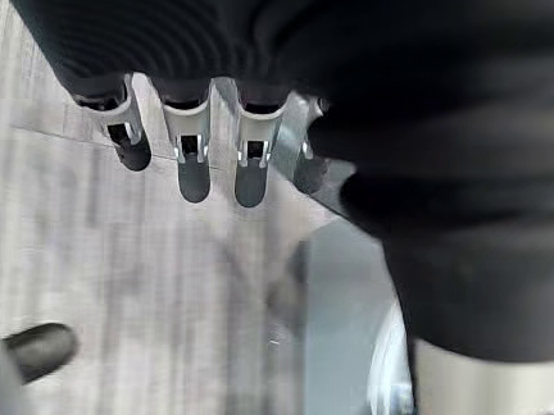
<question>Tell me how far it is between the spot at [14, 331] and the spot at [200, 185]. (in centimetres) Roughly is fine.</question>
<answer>Somewhere around 43 centimetres.</answer>
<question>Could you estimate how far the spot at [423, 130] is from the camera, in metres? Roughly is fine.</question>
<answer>The depth is 0.06 metres.</answer>
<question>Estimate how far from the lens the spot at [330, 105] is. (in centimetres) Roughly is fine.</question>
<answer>7 centimetres.</answer>
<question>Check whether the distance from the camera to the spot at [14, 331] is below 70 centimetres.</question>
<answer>Yes.</answer>
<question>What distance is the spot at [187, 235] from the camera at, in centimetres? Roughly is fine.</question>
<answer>Around 57 centimetres.</answer>
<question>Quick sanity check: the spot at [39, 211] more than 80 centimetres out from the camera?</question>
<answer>No.</answer>
